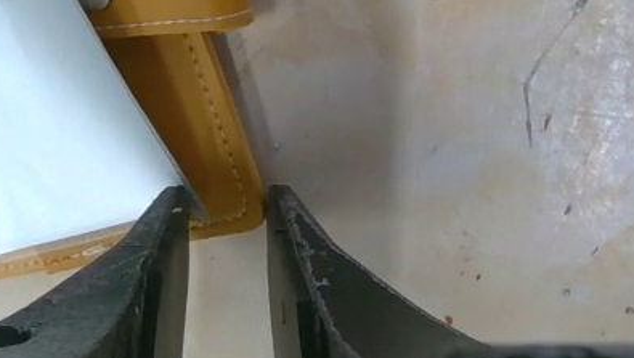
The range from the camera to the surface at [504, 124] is 14.1 cm.
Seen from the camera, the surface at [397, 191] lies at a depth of 14.8 cm.
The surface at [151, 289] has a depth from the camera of 9.2 cm.
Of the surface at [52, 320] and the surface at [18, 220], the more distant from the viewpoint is the surface at [18, 220].
